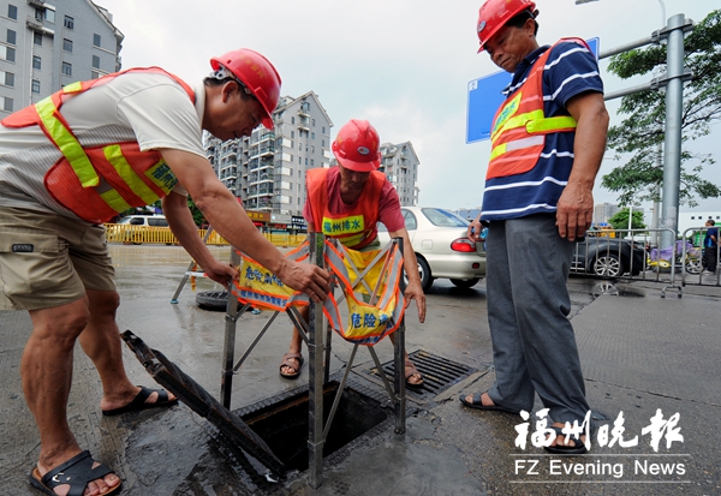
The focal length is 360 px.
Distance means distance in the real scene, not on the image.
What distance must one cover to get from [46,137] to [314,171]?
1.51m

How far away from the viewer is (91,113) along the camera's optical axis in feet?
4.54

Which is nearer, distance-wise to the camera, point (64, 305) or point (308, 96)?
point (64, 305)

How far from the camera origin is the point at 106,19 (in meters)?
40.1

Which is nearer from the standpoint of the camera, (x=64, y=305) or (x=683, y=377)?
(x=64, y=305)

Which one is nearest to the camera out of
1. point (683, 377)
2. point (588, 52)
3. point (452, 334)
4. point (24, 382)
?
point (24, 382)

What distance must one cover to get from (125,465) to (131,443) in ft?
0.54

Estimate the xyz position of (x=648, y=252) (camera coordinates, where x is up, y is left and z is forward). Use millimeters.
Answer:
(-120, -7202, 8969)

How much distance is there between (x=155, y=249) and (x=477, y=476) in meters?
17.3

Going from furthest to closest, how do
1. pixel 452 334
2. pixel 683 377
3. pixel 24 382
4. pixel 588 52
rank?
1. pixel 452 334
2. pixel 683 377
3. pixel 588 52
4. pixel 24 382

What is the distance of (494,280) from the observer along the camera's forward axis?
82.0 inches

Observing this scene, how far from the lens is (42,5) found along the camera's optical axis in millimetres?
35094

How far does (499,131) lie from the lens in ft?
6.58

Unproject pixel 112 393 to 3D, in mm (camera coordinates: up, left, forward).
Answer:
(-780, 1331, 1922)

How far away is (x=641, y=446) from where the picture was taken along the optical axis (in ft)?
5.60

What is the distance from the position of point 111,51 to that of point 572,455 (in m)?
54.0

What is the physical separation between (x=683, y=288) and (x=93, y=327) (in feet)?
31.5

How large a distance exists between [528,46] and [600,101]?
545 millimetres

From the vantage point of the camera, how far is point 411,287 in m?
1.96

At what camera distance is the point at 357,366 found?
105 inches

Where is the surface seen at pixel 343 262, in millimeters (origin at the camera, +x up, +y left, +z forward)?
(-64, 78, 1596)

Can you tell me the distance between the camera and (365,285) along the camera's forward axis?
5.87ft

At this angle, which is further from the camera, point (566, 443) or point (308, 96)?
point (308, 96)
